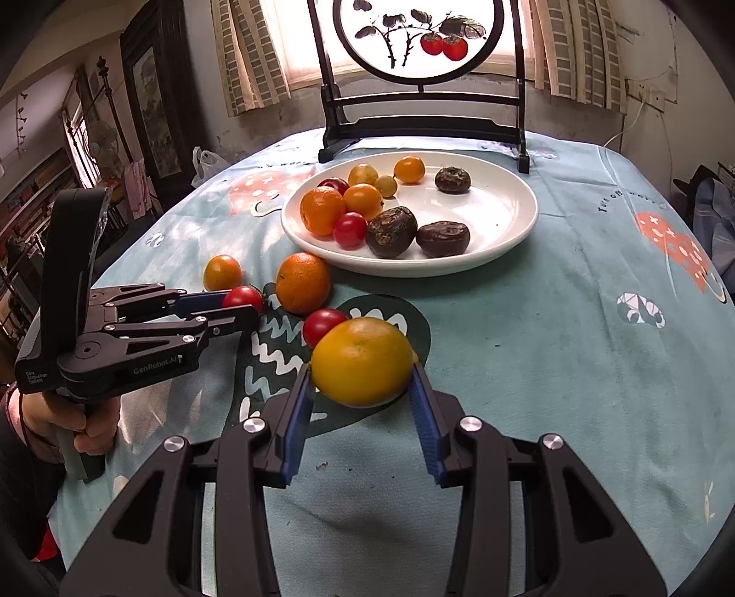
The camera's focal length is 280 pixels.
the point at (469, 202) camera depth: 28 centimetres
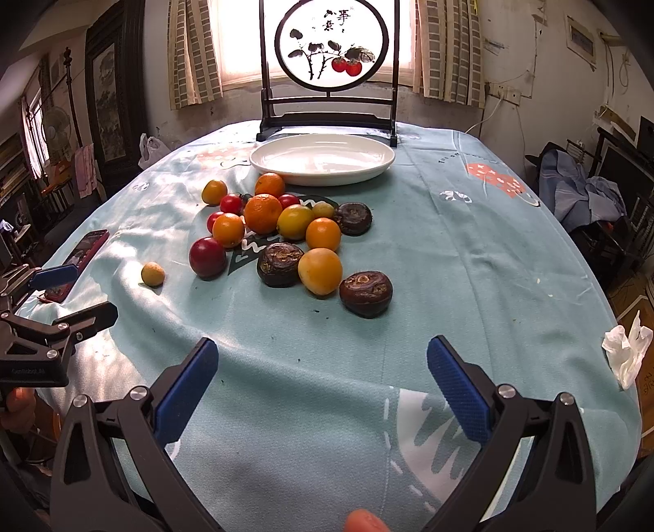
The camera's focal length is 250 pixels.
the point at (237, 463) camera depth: 11 centimetres
